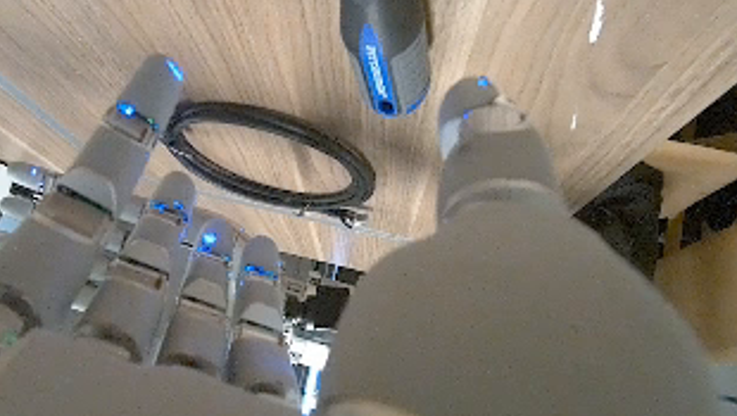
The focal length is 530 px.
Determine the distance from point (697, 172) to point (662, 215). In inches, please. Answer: 10 inches
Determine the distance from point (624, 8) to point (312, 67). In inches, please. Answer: 6 inches
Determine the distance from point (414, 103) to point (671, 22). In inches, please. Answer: 4 inches
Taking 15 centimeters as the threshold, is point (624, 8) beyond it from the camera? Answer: yes
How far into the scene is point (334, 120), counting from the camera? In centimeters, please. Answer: 35 centimeters
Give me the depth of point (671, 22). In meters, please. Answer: 0.22 meters
